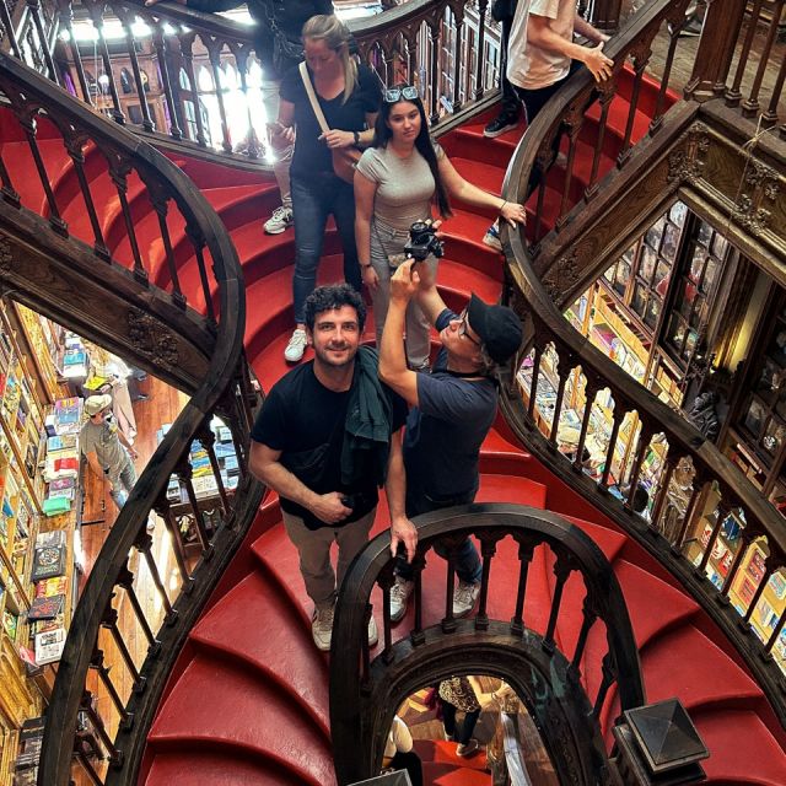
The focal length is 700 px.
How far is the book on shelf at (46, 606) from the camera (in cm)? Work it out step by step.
Opposite edges: (28, 610), (64, 606)
Real size ≈ 30.6 cm
Size in the image = √((64 − 28)² + (610 − 606)²) = 36 px
Distance = focal length × real size / size in the image = 700 × 30.6 / 36 = 595.0 cm
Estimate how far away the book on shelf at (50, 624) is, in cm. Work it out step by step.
Opposite edges: (30, 628), (65, 622)
Real size ≈ 29.6 cm
Size in the image = √((65 − 30)² + (628 − 622)²) = 36 px
Distance = focal length × real size / size in the image = 700 × 29.6 / 36 = 575.6 cm
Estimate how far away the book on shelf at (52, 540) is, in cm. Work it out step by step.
Opposite edges: (36, 539), (66, 538)
Real size ≈ 28.1 cm
Size in the image = √((66 − 36)² + (539 − 538)²) = 30 px
Distance = focal length × real size / size in the image = 700 × 28.1 / 30 = 655.7 cm
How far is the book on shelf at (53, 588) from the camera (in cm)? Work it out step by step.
Opposite edges: (35, 590), (67, 585)
Real size ≈ 29.5 cm
Size in the image = √((67 − 35)² + (590 − 585)²) = 32 px
Distance = focal length × real size / size in the image = 700 × 29.5 / 32 = 645.3 cm
